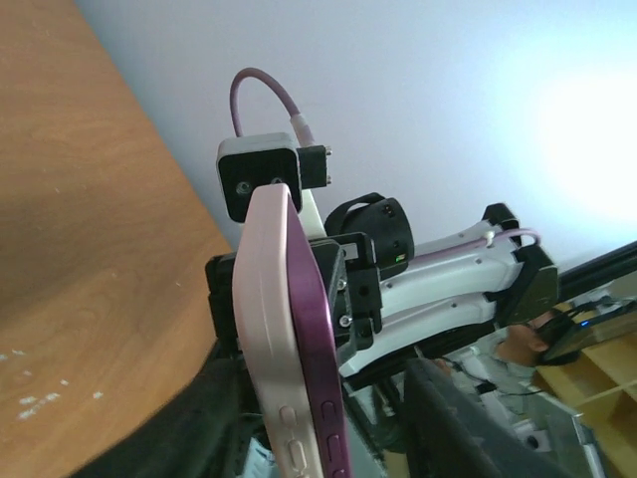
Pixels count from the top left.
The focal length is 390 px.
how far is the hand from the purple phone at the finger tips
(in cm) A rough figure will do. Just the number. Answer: 2
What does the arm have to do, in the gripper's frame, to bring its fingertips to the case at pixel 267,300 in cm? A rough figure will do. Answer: 1 left, 3 up, 1 back
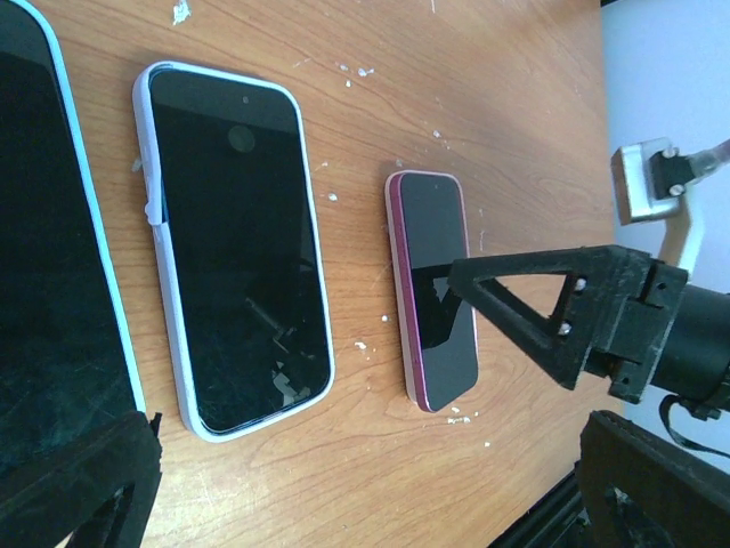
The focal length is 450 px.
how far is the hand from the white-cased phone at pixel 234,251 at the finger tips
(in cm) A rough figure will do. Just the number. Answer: 12
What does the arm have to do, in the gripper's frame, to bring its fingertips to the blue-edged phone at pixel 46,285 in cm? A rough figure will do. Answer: 10 left, 1 up, 5 forward
